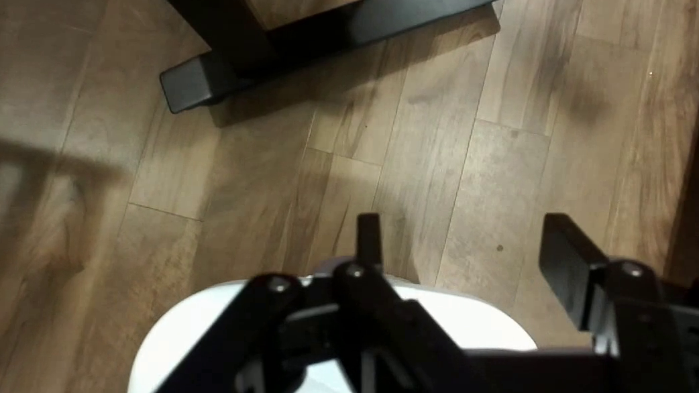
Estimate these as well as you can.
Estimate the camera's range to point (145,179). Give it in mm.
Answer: 975
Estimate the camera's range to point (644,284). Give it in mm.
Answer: 115
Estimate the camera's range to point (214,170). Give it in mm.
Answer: 968
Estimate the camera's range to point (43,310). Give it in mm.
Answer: 968
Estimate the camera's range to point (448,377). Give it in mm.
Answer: 79
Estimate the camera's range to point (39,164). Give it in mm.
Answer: 990
